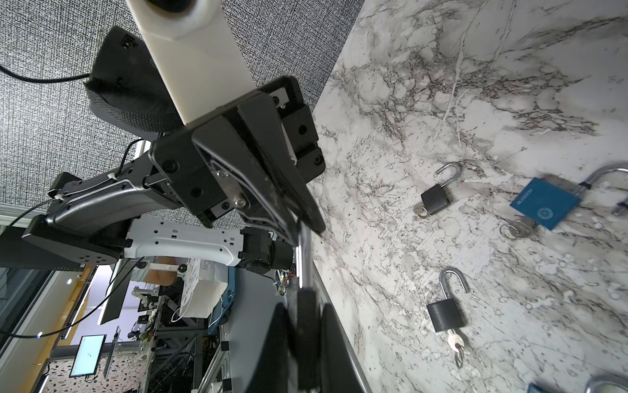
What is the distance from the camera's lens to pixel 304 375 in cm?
7.5

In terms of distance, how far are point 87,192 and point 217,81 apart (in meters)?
0.282

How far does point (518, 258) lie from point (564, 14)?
25.3 centimetres

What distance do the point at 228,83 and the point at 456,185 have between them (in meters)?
0.296

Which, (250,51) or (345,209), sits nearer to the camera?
(345,209)

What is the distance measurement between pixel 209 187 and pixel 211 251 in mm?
344

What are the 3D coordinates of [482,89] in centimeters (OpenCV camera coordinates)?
(22.1, -13.1, 30.1)

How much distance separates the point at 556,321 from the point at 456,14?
397 millimetres

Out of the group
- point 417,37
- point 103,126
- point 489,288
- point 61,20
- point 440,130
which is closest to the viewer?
point 489,288

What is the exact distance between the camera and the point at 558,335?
211mm

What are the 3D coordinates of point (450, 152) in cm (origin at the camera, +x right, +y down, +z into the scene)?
(18.7, -5.7, 31.9)

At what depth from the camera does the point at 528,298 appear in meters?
0.230

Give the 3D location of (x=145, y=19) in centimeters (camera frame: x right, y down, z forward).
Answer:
(-6.8, -6.7, 8.8)

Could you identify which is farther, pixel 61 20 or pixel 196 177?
pixel 61 20

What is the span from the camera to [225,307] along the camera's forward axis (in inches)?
32.84

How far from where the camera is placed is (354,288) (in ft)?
1.334

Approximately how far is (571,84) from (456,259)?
8.04 inches

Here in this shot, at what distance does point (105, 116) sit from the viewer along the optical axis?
0.597ft

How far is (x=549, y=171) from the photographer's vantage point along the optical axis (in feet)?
0.772

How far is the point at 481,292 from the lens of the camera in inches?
10.26

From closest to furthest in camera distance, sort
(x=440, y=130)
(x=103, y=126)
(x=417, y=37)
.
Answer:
(x=440, y=130)
(x=417, y=37)
(x=103, y=126)

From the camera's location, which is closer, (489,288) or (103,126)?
(489,288)

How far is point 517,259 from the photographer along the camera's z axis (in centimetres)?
24.2
